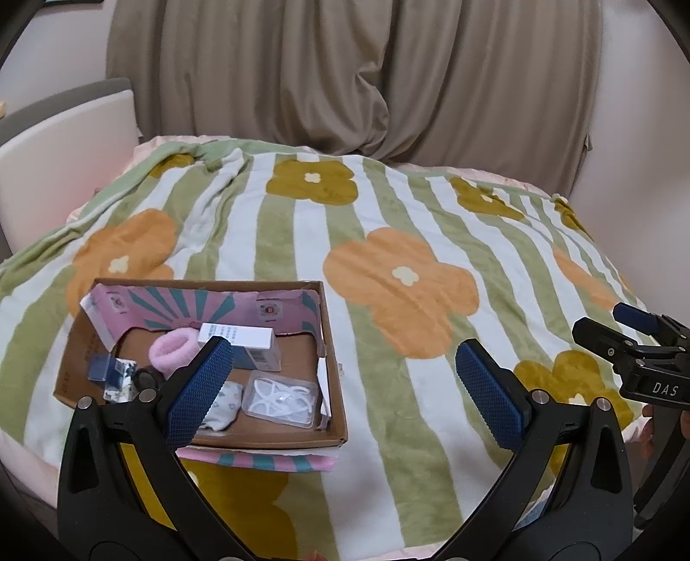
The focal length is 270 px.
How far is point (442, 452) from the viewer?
23.0 centimetres

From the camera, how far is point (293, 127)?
0.90 m

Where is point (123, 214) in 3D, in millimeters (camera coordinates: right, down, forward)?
(-465, -102, 403)

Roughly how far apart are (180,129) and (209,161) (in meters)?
0.39

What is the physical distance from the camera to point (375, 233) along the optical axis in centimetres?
53.8

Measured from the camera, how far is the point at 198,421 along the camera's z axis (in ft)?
0.23

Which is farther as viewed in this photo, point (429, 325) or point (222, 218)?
point (222, 218)

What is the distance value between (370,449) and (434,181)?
799 mm

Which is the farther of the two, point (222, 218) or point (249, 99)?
point (249, 99)

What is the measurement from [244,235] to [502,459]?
55.9 cm

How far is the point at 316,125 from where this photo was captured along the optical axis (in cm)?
84.2

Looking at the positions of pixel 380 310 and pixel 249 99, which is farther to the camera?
pixel 249 99

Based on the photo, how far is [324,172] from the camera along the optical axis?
28.88 inches

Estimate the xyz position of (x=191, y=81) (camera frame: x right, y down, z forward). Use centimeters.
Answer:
(-60.3, -71.1, 71.9)

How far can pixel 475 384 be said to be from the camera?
0.08 meters

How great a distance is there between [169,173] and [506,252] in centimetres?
79.3

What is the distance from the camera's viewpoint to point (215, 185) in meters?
0.54

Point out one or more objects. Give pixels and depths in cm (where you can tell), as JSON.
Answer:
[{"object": "patterned white cloth", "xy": [224, 408], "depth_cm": 22.7}, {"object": "padded headboard", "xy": [65, 151]}, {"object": "shallow cardboard box", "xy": [334, 380], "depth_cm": 21.0}, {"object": "pink fuzzy roll", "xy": [170, 351], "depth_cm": 25.1}]
